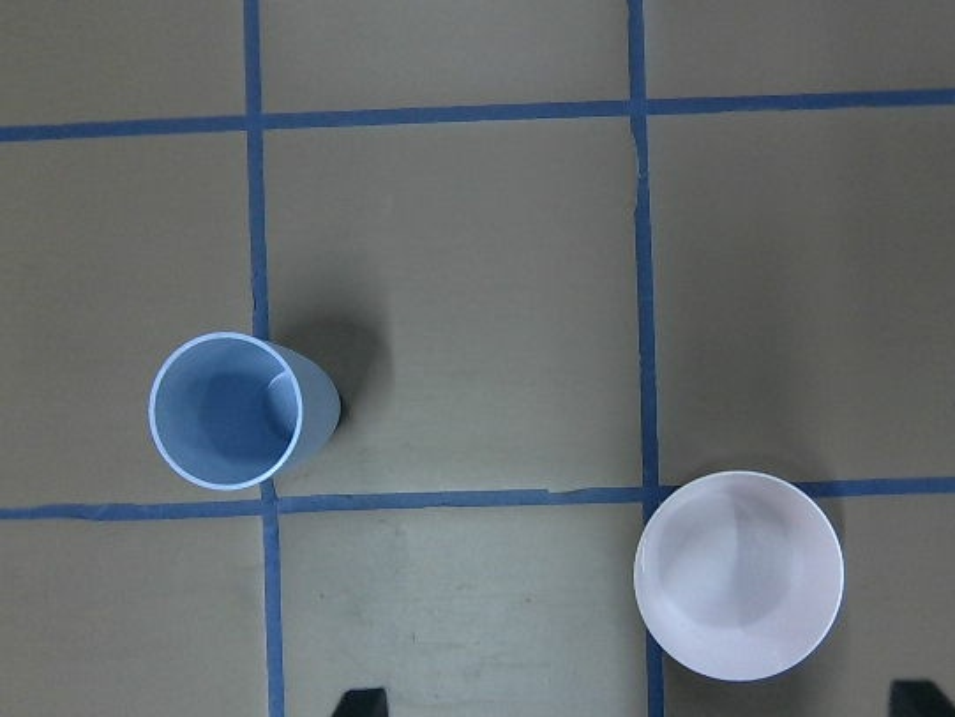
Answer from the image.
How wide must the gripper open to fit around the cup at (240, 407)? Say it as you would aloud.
Nine centimetres.
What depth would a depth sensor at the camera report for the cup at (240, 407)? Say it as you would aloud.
Fifty centimetres.
